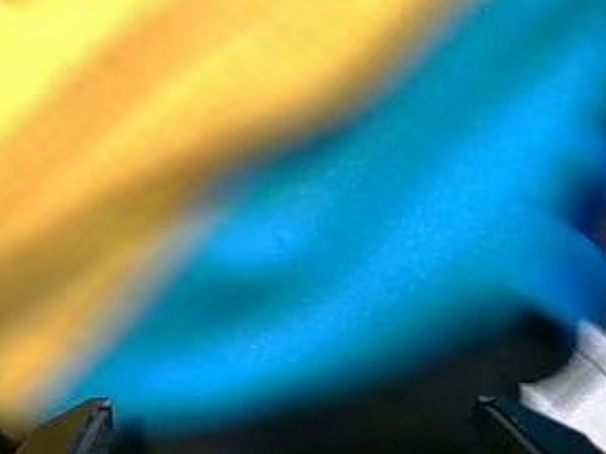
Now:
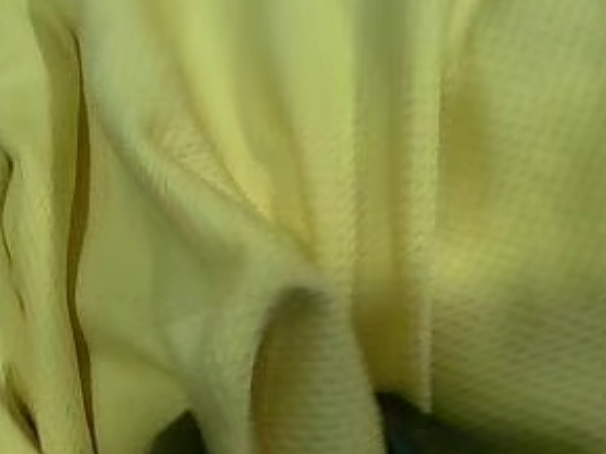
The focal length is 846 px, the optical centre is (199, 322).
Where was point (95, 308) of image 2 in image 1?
out of view
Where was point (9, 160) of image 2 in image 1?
out of view
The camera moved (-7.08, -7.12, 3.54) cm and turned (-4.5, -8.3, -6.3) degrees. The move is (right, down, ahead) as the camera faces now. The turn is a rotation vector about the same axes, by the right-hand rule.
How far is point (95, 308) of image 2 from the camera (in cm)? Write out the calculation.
Match in image 1: out of view, so can't triangulate
Estimated depth ≈ 11.2 cm
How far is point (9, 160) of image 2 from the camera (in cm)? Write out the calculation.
Match in image 1: out of view, so can't triangulate
Estimated depth ≈ 12.3 cm
